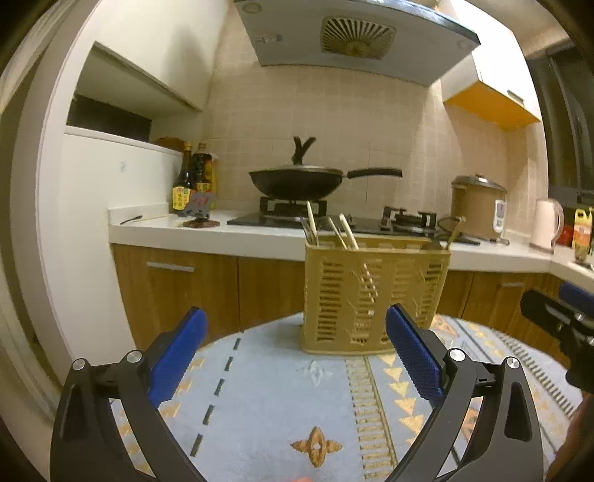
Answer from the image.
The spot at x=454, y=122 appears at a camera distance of 880 millimetres.
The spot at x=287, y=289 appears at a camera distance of 491 millimetres.
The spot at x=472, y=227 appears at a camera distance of 697 millimetres.
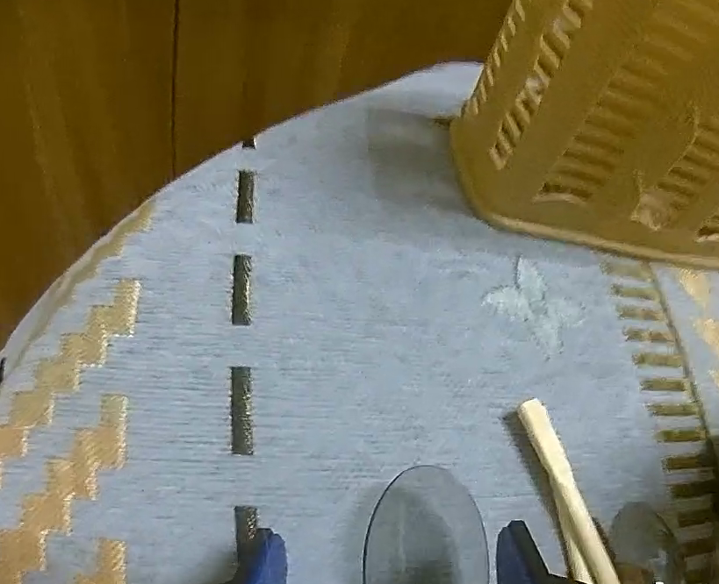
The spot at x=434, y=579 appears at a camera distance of 128 millimetres.
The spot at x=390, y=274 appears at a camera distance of 184 millimetres.
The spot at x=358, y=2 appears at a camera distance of 332 millimetres.
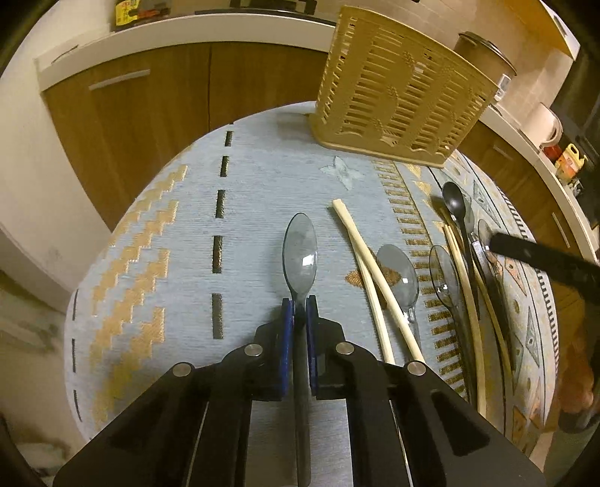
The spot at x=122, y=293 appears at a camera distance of 114 millimetres.
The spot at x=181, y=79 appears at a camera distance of 275 millimetres.
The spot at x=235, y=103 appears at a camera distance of 346 millimetres.
